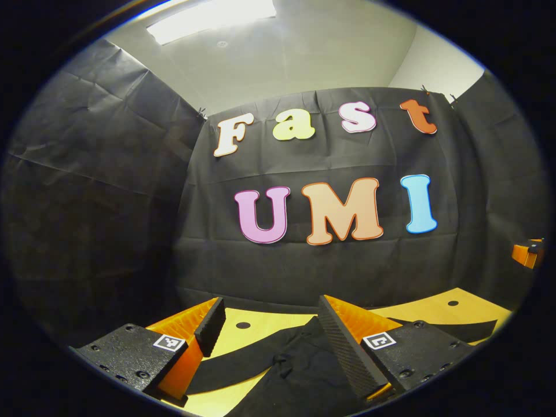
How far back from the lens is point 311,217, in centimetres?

81.0 centimetres

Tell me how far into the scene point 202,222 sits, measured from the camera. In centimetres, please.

97.0 centimetres

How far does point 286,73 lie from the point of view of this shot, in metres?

1.096 metres

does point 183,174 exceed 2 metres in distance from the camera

No

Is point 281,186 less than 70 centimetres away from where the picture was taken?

No

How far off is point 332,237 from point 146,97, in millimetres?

1223 millimetres

